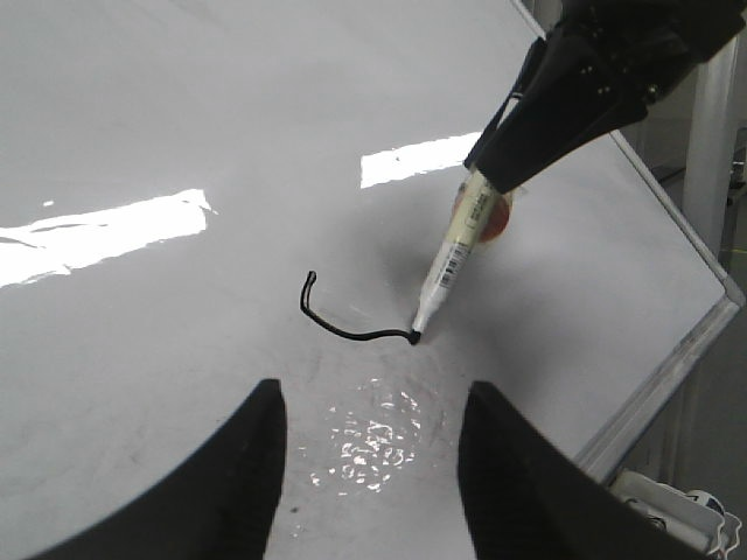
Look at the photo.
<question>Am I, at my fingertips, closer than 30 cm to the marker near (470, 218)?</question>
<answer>yep</answer>
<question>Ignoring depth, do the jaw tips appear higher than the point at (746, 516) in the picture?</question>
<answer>yep</answer>
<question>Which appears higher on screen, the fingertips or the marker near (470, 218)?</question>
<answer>the marker near (470, 218)</answer>
